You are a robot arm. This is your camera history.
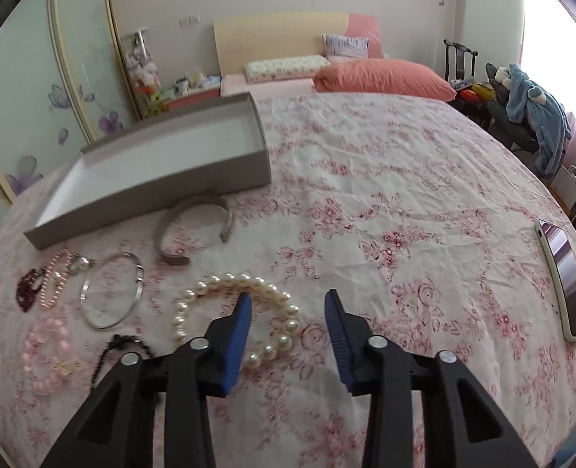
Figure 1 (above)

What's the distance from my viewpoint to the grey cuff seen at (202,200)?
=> 7.8 inches
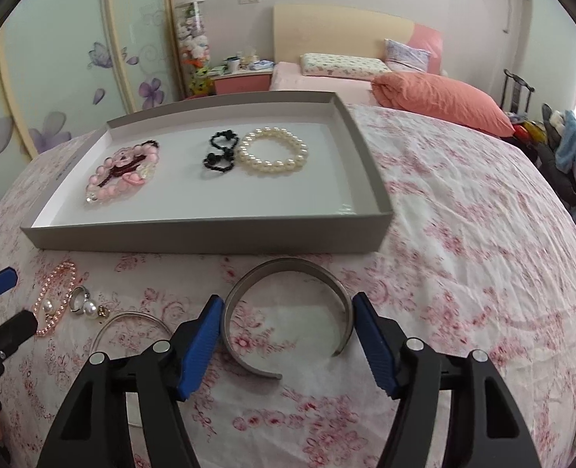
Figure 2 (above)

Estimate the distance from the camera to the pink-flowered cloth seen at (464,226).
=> 6.2 inches
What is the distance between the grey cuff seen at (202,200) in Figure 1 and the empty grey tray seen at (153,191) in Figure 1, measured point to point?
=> 1.8 inches
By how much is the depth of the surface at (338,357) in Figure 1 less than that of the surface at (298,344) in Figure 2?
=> 1.0 inches
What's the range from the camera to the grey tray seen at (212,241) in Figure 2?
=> 5.2 inches
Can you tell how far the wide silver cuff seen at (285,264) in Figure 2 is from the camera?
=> 5.3 inches
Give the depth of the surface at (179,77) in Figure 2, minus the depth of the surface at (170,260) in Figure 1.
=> 60.3 inches
